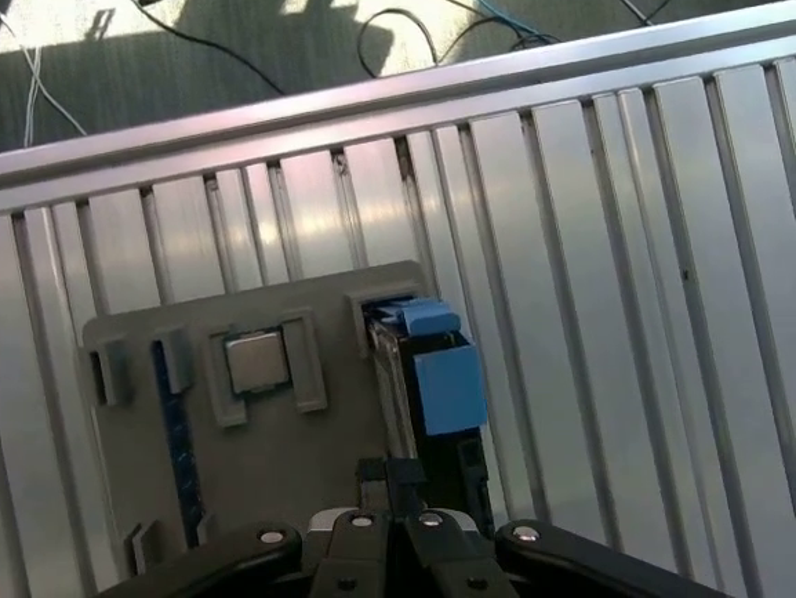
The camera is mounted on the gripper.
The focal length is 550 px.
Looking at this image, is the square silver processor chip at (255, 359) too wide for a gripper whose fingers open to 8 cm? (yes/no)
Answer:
No.
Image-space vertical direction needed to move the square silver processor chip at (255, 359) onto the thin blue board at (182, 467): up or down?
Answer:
Down.
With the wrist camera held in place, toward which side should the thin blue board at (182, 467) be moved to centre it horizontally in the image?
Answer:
Right.
